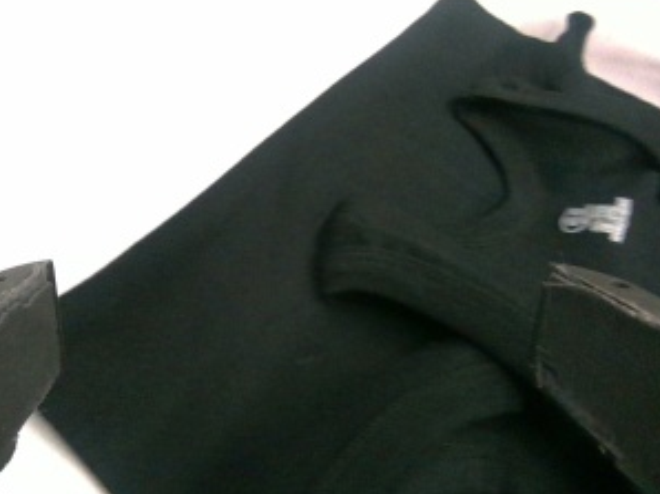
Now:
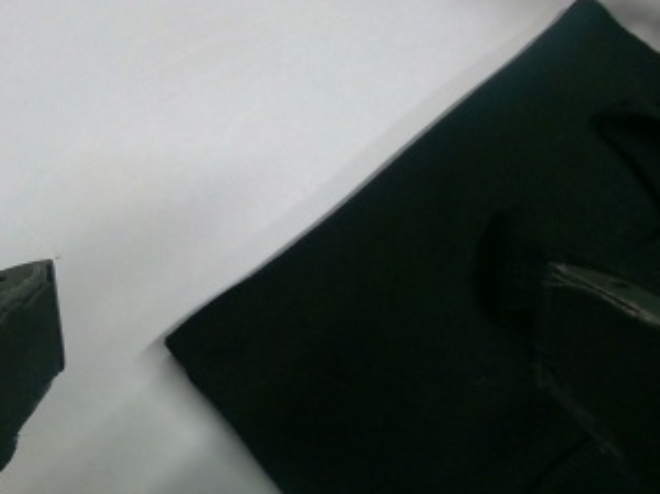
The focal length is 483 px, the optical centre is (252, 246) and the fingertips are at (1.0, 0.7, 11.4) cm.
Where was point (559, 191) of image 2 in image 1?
[406, 174]
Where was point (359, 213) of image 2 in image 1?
[202, 211]
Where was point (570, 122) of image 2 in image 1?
[426, 108]
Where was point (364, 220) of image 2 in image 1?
[206, 217]
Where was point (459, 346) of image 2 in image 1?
[289, 329]
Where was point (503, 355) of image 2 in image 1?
[331, 334]
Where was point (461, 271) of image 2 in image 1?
[298, 258]
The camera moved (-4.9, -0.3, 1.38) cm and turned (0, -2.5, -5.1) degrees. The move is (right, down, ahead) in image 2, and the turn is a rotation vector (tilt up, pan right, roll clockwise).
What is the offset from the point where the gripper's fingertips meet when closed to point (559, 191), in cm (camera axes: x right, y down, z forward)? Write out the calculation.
Same point in image 1: (406, 174)
Lens distortion: small
With the camera's turn undone = (406, 174) rotated by (0, 2.5, 5.1) degrees = (435, 188)
Shift in x = 435 - 559 = -124 px
Pixels from centre = 435 - 252 = 183 px
Depth = (focal length * move right - pixels from centre * move ahead) / shift = (483 * (-4.9) - 183 * 1.38) / (-124) = (-2366.7 - 252.54) / (-124) = -2619.24 / (-124) = 21.1 cm
Right of the camera = (x - centre x) * depth / focal length = (559 - 252) * 21.1 / 483 = 13.4 cm
Down from the camera = (y - centre y) * depth / focal length = (191 - 246) * 21.1 / 483 = -2.4 cm
From the fingertips = (right, down, depth) - fingertips = (13.4, -2.4, 21.1) - (1.0, 0.7, 11.4) = (12.4, -3.1, 9.7) cm
Is that point where the fingertips would close? no
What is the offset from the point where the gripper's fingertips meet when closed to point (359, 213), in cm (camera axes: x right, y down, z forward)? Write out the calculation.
Same point in image 1: (202, 211)
Lens distortion: small
With the camera's turn undone = (202, 211) rotated by (0, 2.5, 5.1) degrees = (226, 208)
Shift in x = 226 - 359 = -133 px
Pixels from centre = 226 - 252 = -26 px
Depth = (focal length * move right - pixels from centre * move ahead) / shift = (483 * (-4.9) - (-26) * 1.38) / (-133) = (-2366.7 - (-35.88)) / (-133) = -2330.82 / (-133) = 17.5 cm
Right of the camera = (x - centre x) * depth / focal length = (359 - 252) * 17.5 / 483 = 3.9 cm
Down from the camera = (y - centre y) * depth / focal length = (213 - 246) * 17.5 / 483 = -1.2 cm
From the fingertips = (right, down, depth) - fingertips = (3.9, -1.2, 17.5) - (1.0, 0.7, 11.4) = (2.9, -1.9, 6.1) cm
Is that point where the fingertips would close? no
